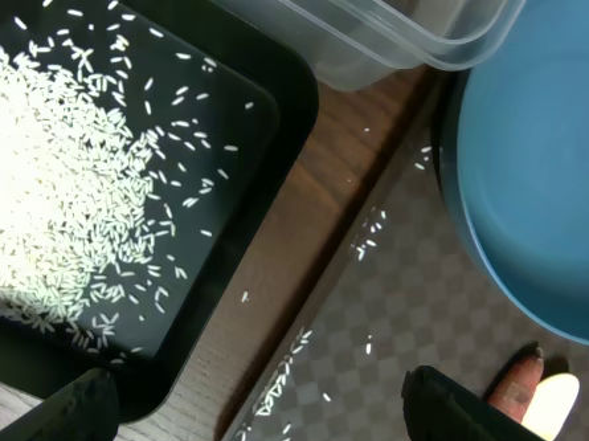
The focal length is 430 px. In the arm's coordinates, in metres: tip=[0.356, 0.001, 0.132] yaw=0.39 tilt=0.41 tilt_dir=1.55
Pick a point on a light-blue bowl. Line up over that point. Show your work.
Light-blue bowl: pixel (561, 172)
Where the gripper would land: (215, 291)
Gap right in the image ≈ 0.208 m
Gap up in the image ≈ 0.062 m
Image right, in the arm's axes = (cos(yaw), sin(yaw)) = (cos(0.39), sin(0.39)) = (0.925, 0.380)
Image up, in the arm's axes = (-sin(yaw), cos(yaw)) = (-0.380, 0.925)
Move = gap right × image right + gap up × image up = 0.208 × (0.925, 0.380) + 0.062 × (-0.380, 0.925) = (0.169, 0.136) m
Target = tip + move = (0.356, 0.001) + (0.169, 0.136) = (0.525, 0.137) m
Distance to move = √(0.169² + 0.136²) = 0.217 m
Already lined up (within 0.02 m)? 0.217 ≥ 0.02, so no
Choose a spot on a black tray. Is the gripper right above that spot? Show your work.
Black tray: pixel (261, 77)
Where the gripper would land: (215, 291)
Gap right in the image ≈ 0.025 m
Gap up in the image ≈ 0.105 m
Image right, in the arm's axes = (cos(yaw), sin(yaw)) = (cos(0.39), sin(0.39)) = (0.925, 0.380)
Image up, in the arm's axes = (-sin(yaw), cos(yaw)) = (-0.380, 0.925)
Move = gap right × image right + gap up × image up = 0.025 × (0.925, 0.380) + 0.105 × (-0.380, 0.925) = (-0.017, 0.107) m
Target = tip + move = (0.356, 0.001) + (-0.017, 0.107) = (0.339, 0.108) m
Distance to move = √((-0.017)² + 0.107²) = 0.108 m
Lined up (within 0.02 m)? 0.108 ≥ 0.02, so no
